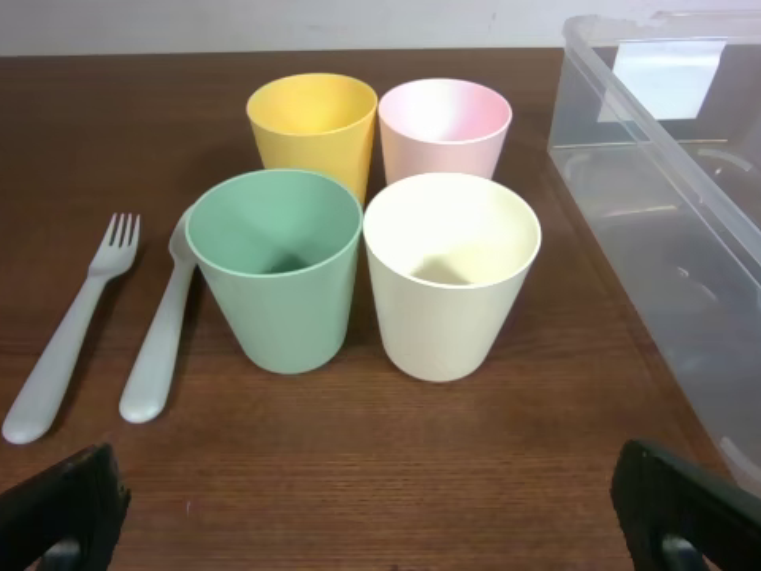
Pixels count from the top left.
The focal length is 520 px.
With respect to the pink cup at [444, 116], the fork at [40, 398] is positioned to the left in the frame.
Horizontally, the teal cup at [275, 221] falls on this side of the gripper in the photo: left
the on-screen vertical direction for getting the pink cup at [444, 116] to the fork at [40, 398] is down
The pink cup at [444, 116] is the target; the vertical direction the teal cup at [275, 221] needs to travel in the image is up.
